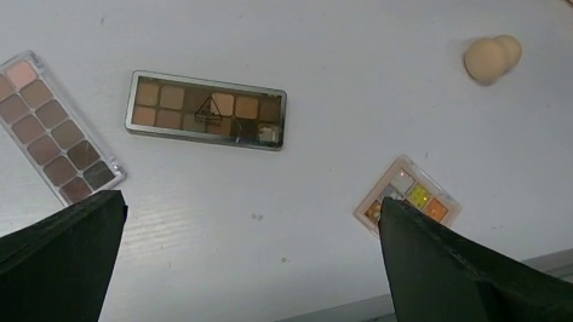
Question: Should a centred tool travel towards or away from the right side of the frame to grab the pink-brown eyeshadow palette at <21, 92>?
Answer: away from

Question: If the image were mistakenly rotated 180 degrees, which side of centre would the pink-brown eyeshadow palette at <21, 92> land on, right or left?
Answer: right

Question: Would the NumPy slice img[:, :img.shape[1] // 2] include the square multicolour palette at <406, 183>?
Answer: no

